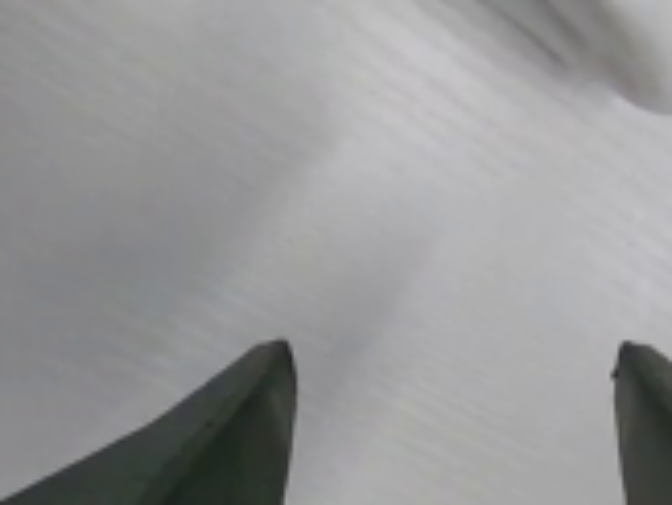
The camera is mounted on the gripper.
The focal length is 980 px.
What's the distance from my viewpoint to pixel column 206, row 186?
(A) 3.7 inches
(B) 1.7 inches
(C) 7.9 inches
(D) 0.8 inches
C
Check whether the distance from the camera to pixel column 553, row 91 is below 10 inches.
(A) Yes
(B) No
A
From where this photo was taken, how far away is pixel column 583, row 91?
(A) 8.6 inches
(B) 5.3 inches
A
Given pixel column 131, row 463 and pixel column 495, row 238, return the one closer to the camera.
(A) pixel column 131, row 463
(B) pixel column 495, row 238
A
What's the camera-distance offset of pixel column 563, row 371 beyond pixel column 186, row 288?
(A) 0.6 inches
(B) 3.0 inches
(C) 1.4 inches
C
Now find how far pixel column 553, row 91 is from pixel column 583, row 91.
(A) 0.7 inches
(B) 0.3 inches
B
